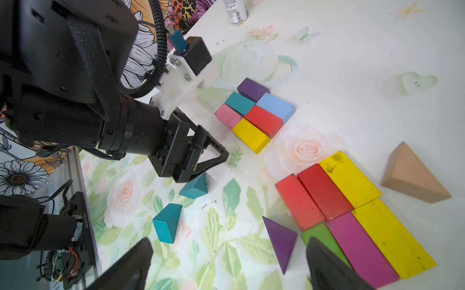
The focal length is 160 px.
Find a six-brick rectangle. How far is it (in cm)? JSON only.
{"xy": [253, 114], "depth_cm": 27.9}
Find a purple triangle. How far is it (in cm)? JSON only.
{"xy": [280, 238], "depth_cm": 17.9}
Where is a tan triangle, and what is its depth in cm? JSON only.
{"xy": [413, 175], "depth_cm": 15.6}
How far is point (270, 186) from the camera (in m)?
0.23
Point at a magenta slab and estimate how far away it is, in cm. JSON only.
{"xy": [360, 248], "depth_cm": 16.1}
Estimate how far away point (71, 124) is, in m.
0.14
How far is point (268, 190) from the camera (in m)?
0.23
